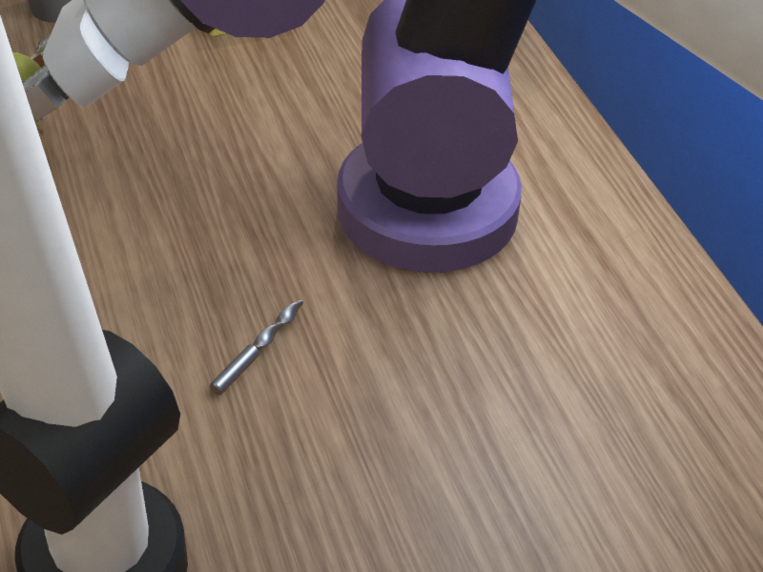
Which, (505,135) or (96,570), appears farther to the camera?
(505,135)

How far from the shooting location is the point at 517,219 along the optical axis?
3.256 ft

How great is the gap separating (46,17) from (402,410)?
21.72 inches

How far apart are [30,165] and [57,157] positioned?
0.498 m

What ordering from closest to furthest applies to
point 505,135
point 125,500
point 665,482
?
point 125,500 < point 665,482 < point 505,135

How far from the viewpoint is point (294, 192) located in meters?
1.023

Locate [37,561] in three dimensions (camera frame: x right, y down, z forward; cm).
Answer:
(-19.4, 15.6, 73.3)

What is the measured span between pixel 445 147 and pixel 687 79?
1.206ft

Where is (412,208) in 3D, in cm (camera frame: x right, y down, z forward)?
(2.3, -5.7, 95.6)

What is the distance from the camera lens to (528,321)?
92.9cm

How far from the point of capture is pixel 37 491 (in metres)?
0.648

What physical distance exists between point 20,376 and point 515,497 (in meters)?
0.339

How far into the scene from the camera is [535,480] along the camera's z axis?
2.719ft

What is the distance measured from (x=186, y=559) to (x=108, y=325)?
0.215 metres

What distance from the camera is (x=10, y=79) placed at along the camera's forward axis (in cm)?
54.0

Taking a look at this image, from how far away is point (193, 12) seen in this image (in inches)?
34.10

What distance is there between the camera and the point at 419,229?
94.4 cm

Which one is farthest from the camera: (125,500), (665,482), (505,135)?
(505,135)

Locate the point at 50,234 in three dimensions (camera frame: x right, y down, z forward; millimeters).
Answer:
(-148, -23, 582)

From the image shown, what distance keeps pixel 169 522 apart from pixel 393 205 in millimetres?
315

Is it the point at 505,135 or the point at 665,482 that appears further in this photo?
the point at 505,135

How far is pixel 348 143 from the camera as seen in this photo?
1.069m

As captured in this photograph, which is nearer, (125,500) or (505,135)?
(125,500)
